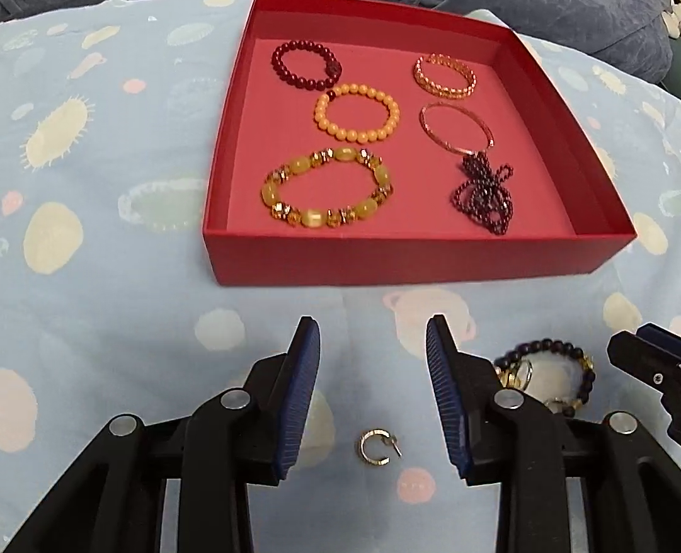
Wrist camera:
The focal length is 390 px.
For the log: distance between the worktop at x=56, y=320 and the red tray at x=415, y=260?

Approximately 19.1 cm.

Distance of the worktop at x=56, y=320 from camera < 10 cm?

No

In terms of depth, which comes first from the camera: the spot at x=288, y=34 or the red tray at x=415, y=260?

The red tray at x=415, y=260 is closer to the camera.

From the viewpoint of this shot, is the spot at x=637, y=114 under 60 cm away?

Yes

How far does the camera sit from the spot at x=168, y=388?

16.5 cm.

Is the spot at x=382, y=206 nearer to the point the photo was taken from than the spot at x=530, y=82?

Yes

